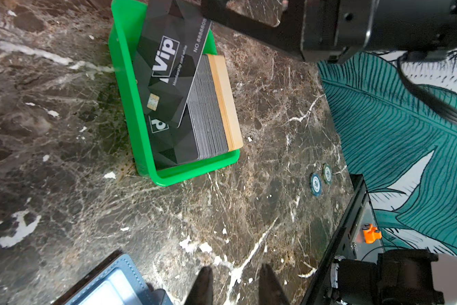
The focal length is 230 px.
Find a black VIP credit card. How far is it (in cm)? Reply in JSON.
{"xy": [175, 27], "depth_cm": 16.8}
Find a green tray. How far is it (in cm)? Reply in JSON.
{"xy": [129, 11], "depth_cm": 17.2}
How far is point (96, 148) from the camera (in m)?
0.174
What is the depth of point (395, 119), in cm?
54.0
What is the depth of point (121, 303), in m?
0.161
